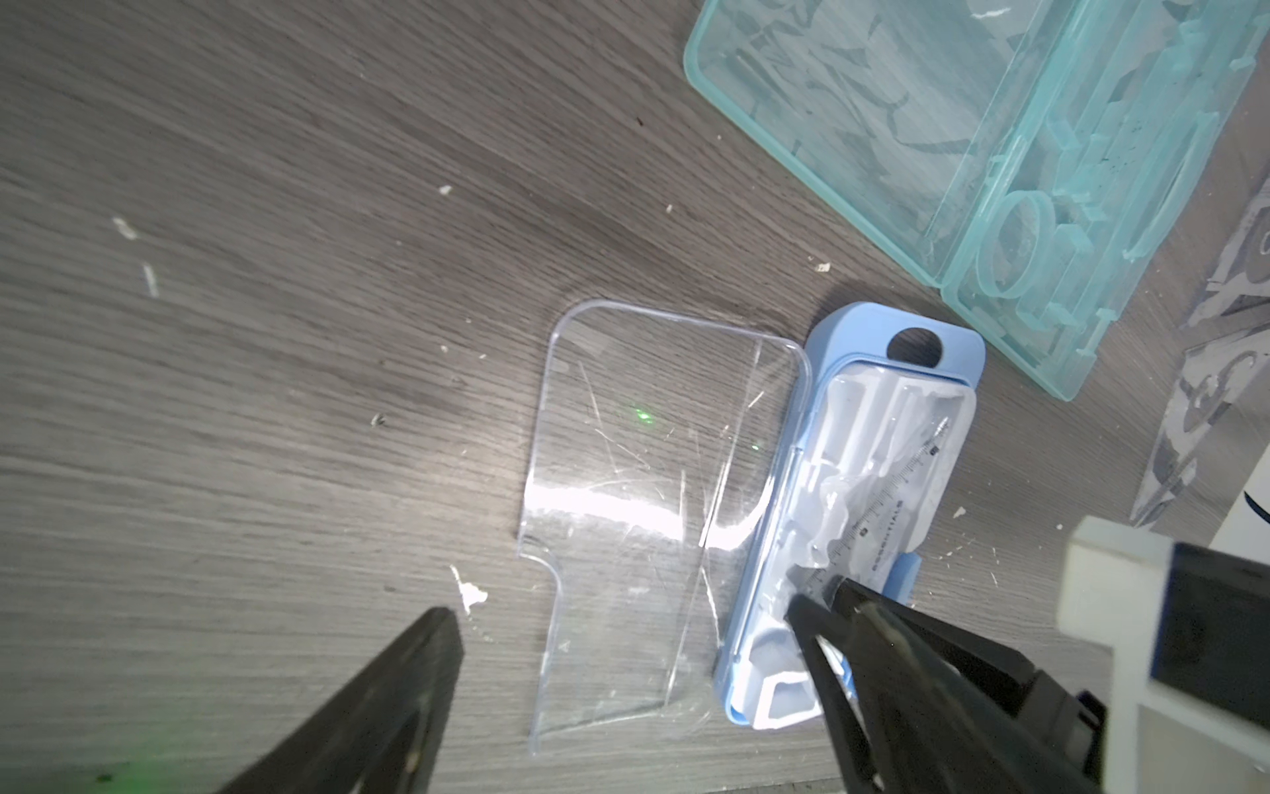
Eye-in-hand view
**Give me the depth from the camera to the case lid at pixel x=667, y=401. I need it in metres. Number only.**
0.168

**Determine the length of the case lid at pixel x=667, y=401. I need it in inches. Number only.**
7.2

